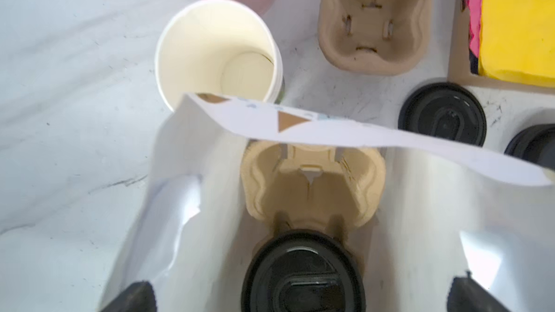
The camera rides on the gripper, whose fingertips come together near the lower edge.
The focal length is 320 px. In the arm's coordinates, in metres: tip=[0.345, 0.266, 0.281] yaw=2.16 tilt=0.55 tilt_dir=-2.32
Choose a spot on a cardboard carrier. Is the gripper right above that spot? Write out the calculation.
Cardboard carrier: at (312, 184)
Going straight down, the gripper lands at: (325, 193)
Offset right in the image ≈ -0.011 m
Offset up in the image ≈ 0.007 m
Image right, in the arm's axes = (cos(yaw), sin(yaw)) = (cos(2.16), sin(2.16)) = (-0.556, 0.831)
Image up, in the arm's axes = (-sin(yaw), cos(yaw)) = (-0.831, -0.556)
Move = offset right × image right + offset up × image up = -0.011 × (-0.556, 0.831) + 0.007 × (-0.831, -0.556) = (0.000, -0.013) m
Target = tip + move = (0.345, 0.266) + (0.000, -0.013) = (0.345, 0.253) m
Distance to move = √(0.000² + (-0.013)²) = 0.013 m
Lined up (within 0.02 m)? 0.013 < 0.02, so yes
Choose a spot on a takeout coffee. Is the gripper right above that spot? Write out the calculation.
Takeout coffee: at (303, 301)
Going straight down, the gripper lands at: (325, 193)
Offset right in the image ≈ -0.013 m
Offset up in the image ≈ -0.059 m
Image right, in the arm's axes = (cos(yaw), sin(yaw)) = (cos(2.16), sin(2.16)) = (-0.556, 0.831)
Image up, in the arm's axes = (-sin(yaw), cos(yaw)) = (-0.831, -0.556)
Move = offset right × image right + offset up × image up = -0.013 × (-0.556, 0.831) + (-0.059) × (-0.831, -0.556) = (0.056, 0.022) m
Target = tip + move = (0.345, 0.266) + (0.056, 0.022) = (0.401, 0.288) m
Distance to move = √(0.056² + 0.022²) = 0.060 m
Lined up (within 0.02 m)? 0.060 ≥ 0.02, so no
